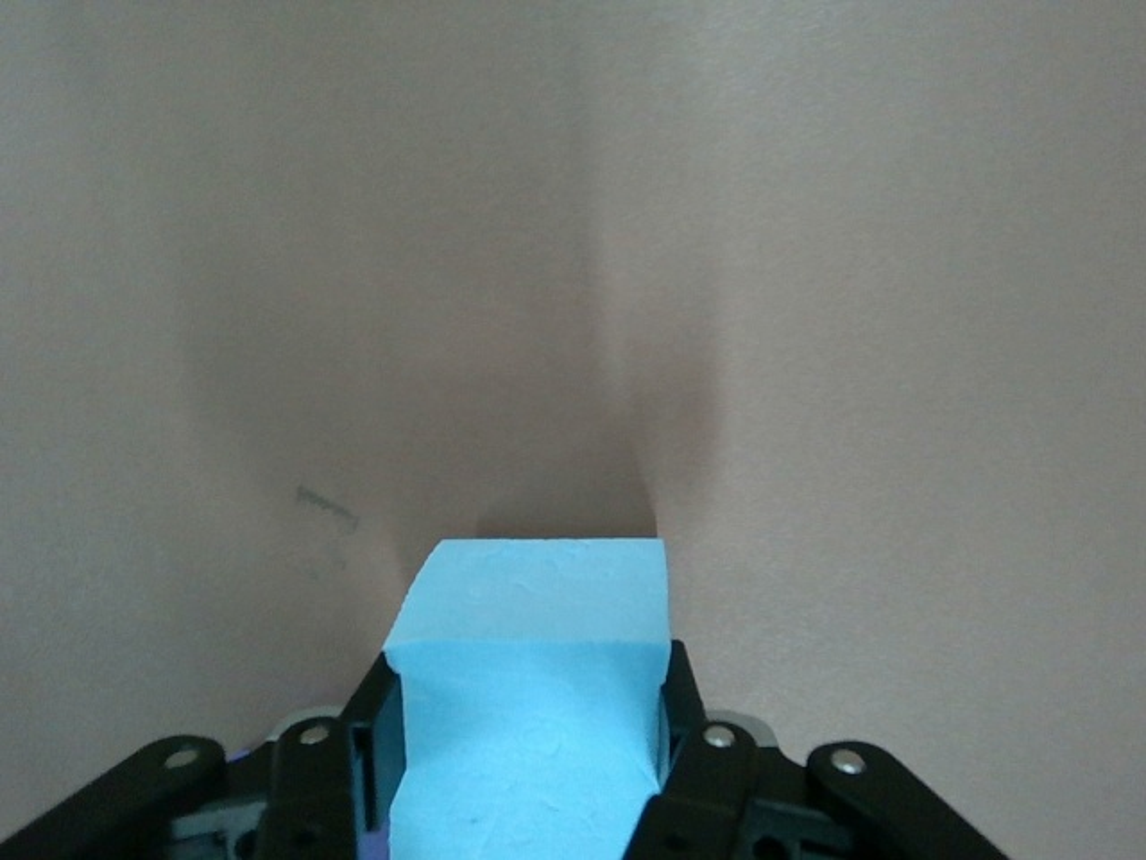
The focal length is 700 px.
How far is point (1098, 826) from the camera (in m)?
0.198
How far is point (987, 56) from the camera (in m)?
0.170
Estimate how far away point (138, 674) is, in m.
0.211
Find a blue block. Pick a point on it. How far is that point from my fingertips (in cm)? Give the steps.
Where the fingertips would meet: at (535, 700), depth ≈ 16.4 cm
Blue block: at (527, 701), depth ≈ 13.4 cm
Ahead = object depth − fingertip depth = 13.4 − 16.4 = -3.0 cm
Right of the fingertips ≈ 0.0 cm
Down from the fingertips ≈ -1.1 cm
Total distance = √(ahead² + right² + down²) = √((-3.0)² + 0.0² + (-1.1)²) = 3.2 cm
